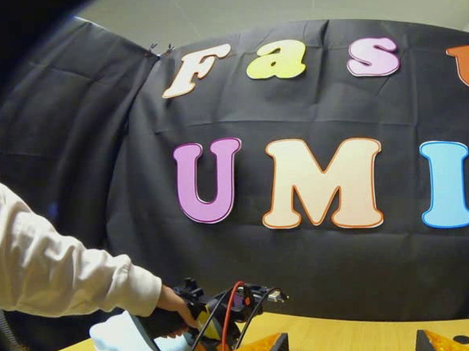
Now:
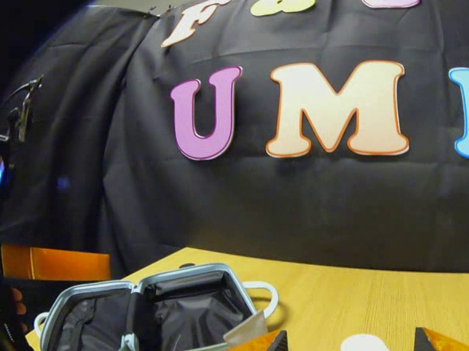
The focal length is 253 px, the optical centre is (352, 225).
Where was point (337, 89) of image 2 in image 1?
[323, 167]
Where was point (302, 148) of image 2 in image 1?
[293, 221]
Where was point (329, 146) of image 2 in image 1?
[316, 220]
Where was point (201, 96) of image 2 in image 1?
[202, 162]
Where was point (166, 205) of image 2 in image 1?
[169, 258]
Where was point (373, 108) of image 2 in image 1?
[353, 186]
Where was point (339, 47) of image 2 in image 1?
[325, 122]
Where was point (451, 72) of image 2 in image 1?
[422, 146]
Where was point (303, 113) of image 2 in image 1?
[294, 189]
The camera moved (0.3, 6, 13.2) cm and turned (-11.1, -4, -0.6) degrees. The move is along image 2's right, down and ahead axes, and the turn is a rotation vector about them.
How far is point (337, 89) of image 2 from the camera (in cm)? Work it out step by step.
Match in image 1: (323, 167)
Lens distortion: too large to triangulate
Estimated depth ≈ 58.8 cm
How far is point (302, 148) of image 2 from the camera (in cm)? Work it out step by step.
Match in image 1: (293, 221)
Lens distortion: too large to triangulate
Estimated depth ≈ 60.9 cm
